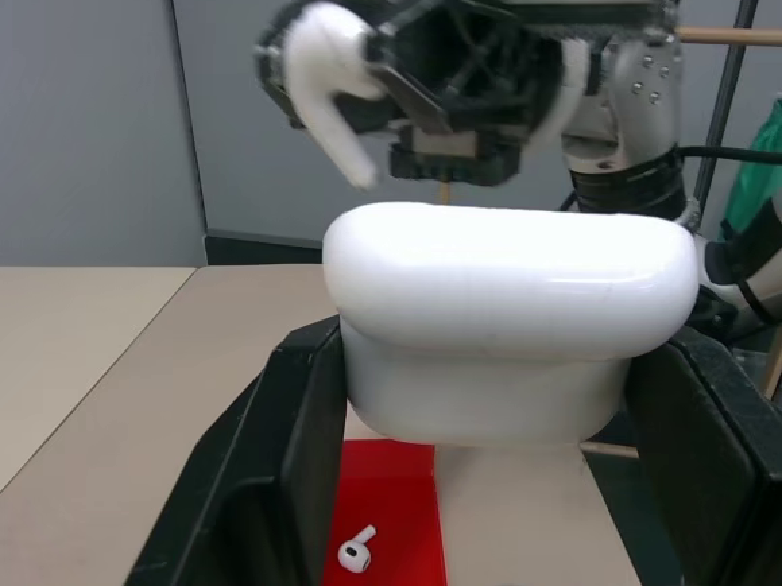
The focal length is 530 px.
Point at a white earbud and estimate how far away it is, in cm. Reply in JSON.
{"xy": [355, 558], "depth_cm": 29.3}
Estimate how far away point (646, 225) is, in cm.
7.6
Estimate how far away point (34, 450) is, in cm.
40.0
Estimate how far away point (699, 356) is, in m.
0.077
